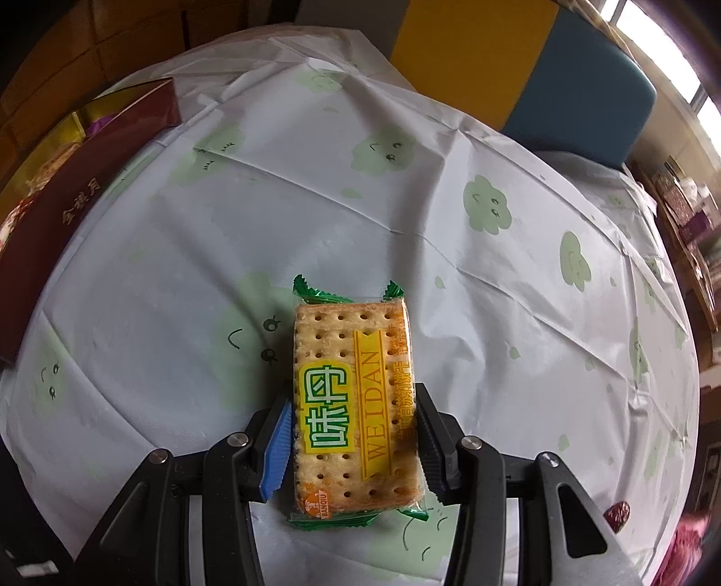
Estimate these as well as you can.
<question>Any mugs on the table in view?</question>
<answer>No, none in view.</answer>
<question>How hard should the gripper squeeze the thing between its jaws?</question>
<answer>Lightly, it could crumble.</answer>
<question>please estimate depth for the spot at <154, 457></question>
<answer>It's 64 millimeters away.</answer>
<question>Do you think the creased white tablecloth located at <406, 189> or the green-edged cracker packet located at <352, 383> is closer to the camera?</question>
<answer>The green-edged cracker packet is nearer.</answer>
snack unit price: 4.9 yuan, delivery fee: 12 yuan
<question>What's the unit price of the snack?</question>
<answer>4.9 yuan</answer>
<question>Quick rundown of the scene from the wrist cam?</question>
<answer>A black two-jaw gripper is positioned around a wrapped snack on a table with a creased white cover printed with smiling green shapes. A dark red box with a gold interior sits at the left. A yellow and blue chair back is behind the table, with a bright window at the top right.</answer>
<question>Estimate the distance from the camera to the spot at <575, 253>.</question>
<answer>The camera is 265 millimeters from the spot at <575, 253>.</answer>
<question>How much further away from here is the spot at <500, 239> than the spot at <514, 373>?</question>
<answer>The spot at <500, 239> is 51 millimeters farther back.</answer>
